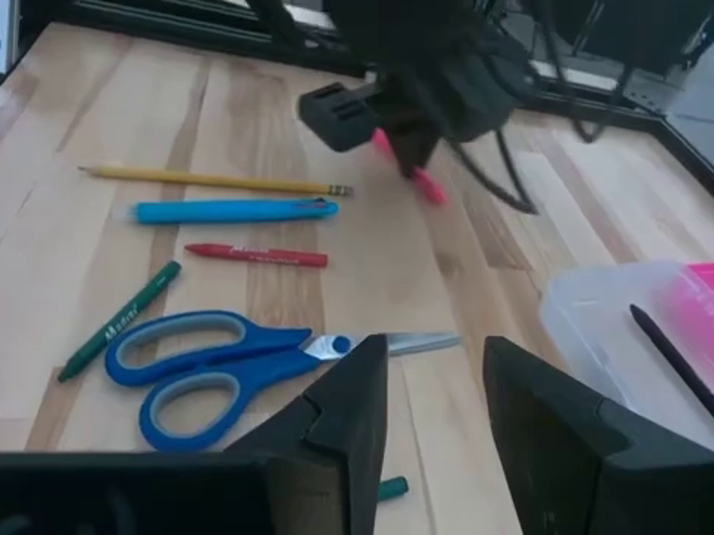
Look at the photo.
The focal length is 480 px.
depth of the green crayon at pixel x=122, y=320: 25.9 cm
lens-to-yellow pencil at pixel x=211, y=182 distance: 35.7 cm
point-to-point distance the blue pen at pixel x=235, y=213–the red crayon at pixel x=256, y=256: 3.8 cm
